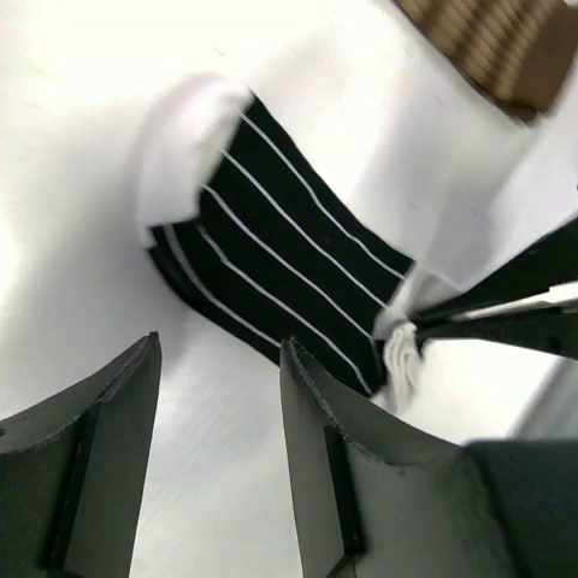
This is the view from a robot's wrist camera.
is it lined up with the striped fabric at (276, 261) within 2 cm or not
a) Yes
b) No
b
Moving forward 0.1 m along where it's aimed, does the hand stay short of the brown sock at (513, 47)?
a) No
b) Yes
b
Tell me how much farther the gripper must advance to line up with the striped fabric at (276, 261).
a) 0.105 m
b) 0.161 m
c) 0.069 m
c
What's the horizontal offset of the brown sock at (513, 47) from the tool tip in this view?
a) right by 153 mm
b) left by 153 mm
a
